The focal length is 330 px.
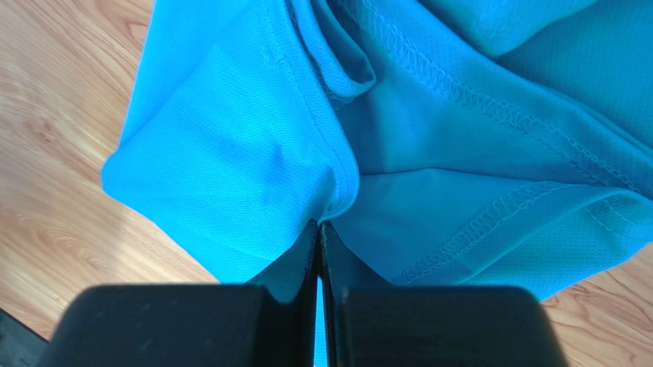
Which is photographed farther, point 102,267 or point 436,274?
point 102,267

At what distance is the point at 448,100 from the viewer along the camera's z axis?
0.126 metres

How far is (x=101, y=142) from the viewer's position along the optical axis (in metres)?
0.210

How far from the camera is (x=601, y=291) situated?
0.144 metres

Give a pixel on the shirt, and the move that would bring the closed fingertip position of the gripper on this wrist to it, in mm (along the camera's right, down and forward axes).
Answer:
(230, 153), offset (-41, -31, 1)

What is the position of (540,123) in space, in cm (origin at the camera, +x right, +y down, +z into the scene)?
(7.9, -2.2, 11.8)

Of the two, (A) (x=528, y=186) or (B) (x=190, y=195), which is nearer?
(A) (x=528, y=186)

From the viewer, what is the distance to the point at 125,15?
16.8 centimetres

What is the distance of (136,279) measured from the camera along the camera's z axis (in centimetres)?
25.8

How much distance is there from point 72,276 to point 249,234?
0.766 ft

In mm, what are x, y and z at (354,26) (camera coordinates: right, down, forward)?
(13, -61, 128)

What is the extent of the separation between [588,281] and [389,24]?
5.53 inches

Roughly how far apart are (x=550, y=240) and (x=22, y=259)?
416mm

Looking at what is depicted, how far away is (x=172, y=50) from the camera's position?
0.157 meters

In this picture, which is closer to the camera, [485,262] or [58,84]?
[485,262]

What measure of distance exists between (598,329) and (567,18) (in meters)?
0.138

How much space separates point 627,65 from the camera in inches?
4.30

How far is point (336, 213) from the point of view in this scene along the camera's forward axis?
0.139m
